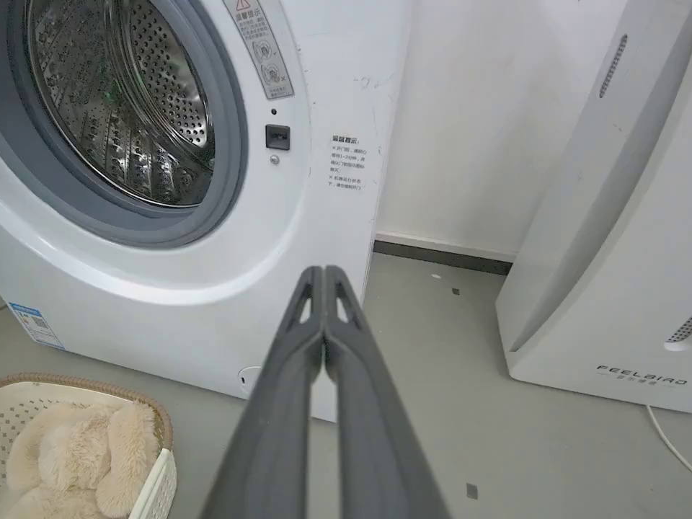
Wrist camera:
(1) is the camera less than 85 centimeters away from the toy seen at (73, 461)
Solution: yes
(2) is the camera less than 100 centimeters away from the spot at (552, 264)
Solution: yes
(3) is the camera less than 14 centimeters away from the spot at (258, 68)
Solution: no
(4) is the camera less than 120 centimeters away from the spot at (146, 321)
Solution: yes
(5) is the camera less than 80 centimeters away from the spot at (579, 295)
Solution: yes
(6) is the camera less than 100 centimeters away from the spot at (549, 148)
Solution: yes
